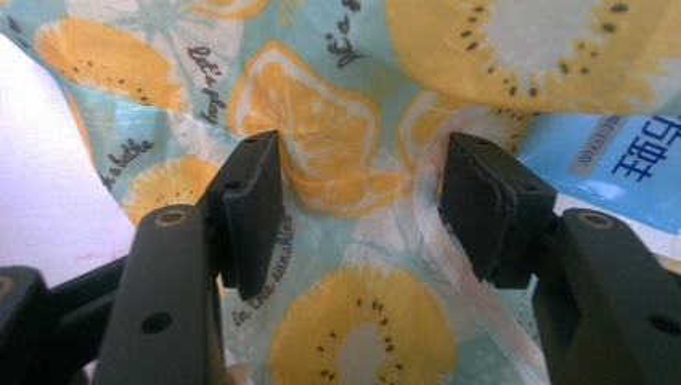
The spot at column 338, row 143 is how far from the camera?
10.6 centimeters
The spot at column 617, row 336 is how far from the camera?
5.4 centimeters
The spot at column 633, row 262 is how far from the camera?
6.5 centimeters
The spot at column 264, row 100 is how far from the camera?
11.0 centimeters
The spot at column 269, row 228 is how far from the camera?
9.5 centimeters
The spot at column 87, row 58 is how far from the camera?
11.7 centimeters
